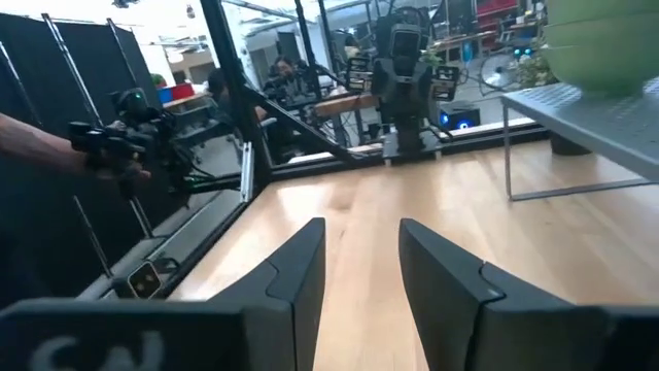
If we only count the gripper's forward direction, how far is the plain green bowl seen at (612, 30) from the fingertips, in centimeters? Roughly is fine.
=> about 24 centimeters
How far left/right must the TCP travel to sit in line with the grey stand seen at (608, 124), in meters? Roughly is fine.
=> right by 0.22 meters
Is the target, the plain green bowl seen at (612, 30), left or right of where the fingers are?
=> right
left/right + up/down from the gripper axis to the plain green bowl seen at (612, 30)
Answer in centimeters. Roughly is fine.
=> right by 25 centimeters / up by 8 centimeters
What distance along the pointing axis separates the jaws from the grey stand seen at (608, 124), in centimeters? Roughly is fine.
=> about 17 centimeters
